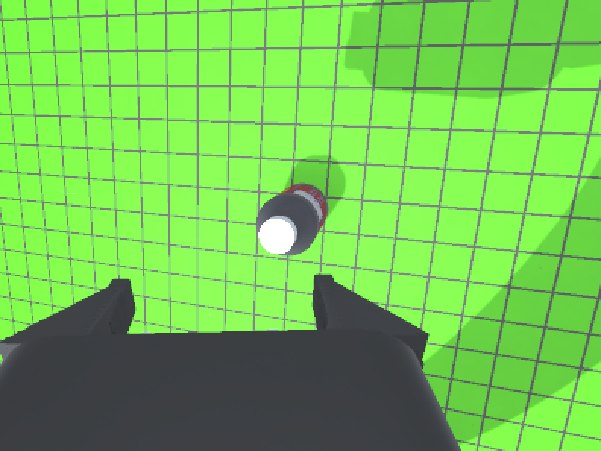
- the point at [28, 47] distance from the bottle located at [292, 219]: 41.4 centimetres
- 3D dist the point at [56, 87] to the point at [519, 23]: 50.3 centimetres
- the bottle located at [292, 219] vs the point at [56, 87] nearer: the bottle located at [292, 219]
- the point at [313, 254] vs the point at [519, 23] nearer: the point at [519, 23]
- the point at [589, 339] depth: 44.0 centimetres
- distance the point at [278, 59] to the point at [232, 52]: 5.1 centimetres
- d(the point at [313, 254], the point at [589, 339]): 28.1 centimetres
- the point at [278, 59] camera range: 42.8 centimetres
